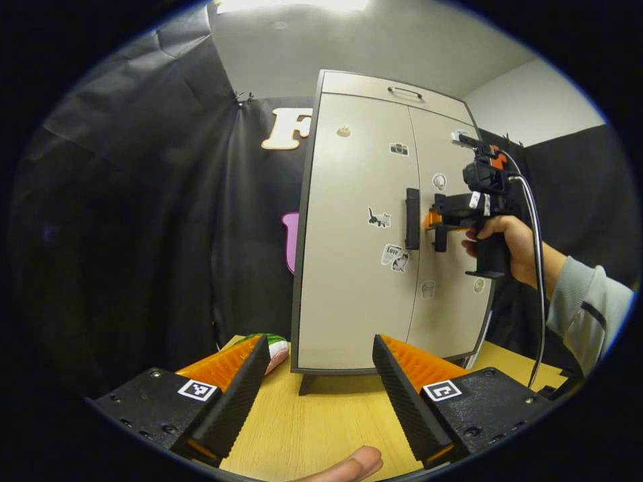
So how far away from us is the top drawer in this picture in inches? A rough figure will do. Tell me briefly.
Answer:
The camera sees the top drawer at a depth of 18 in.
Give the depth of the beige double-door shoe cabinet relative to the camera. Answer in inches. A rough figure will do. Tell me briefly.
Answer:
The beige double-door shoe cabinet appears at a camera distance of 17 in.
Estimate the true distance between the spot at pixel (x=319, y=185) and the spot at pixel (x=465, y=189). Answer in inches. A rough figure will do. Tell me briefly.
Answer:
The distance from the spot at pixel (x=319, y=185) to the spot at pixel (x=465, y=189) is 15 in.
